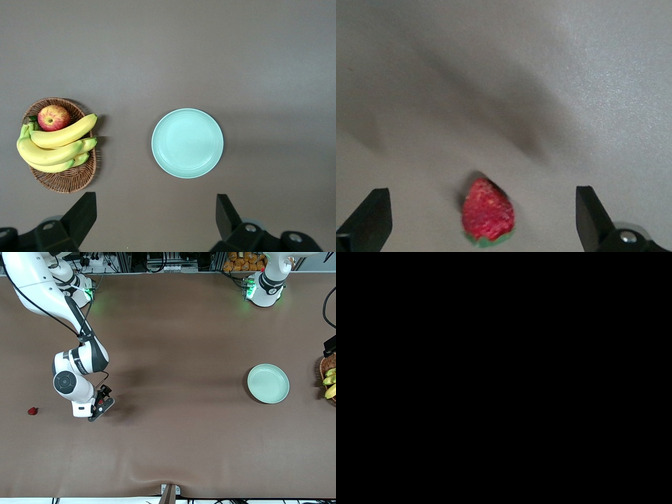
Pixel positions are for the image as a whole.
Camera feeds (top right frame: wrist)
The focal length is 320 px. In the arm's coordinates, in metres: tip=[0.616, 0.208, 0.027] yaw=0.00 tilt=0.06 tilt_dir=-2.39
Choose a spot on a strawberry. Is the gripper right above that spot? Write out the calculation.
Strawberry: pixel (488, 210)
Going straight down, the gripper lands at: (489, 173)
Gap right in the image ≈ 0.001 m
Gap up in the image ≈ -0.015 m
Image right, in the arm's axes = (cos(yaw), sin(yaw)) = (cos(0.00), sin(0.00)) = (1.000, 0.000)
Image up, in the arm's axes = (-sin(yaw), cos(yaw)) = (0.000, 1.000)
Move = gap right × image right + gap up × image up = 0.001 × (1.000, 0.000) + (-0.015) × (0.000, 1.000) = (0.001, -0.015) m
Goal = tip + move = (0.616, 0.208) + (0.001, -0.015) = (0.617, 0.193) m
Distance to move = √(0.001² + (-0.015)²) = 0.015 m
Lined up (within 0.02 m)? 0.015 < 0.02, so yes
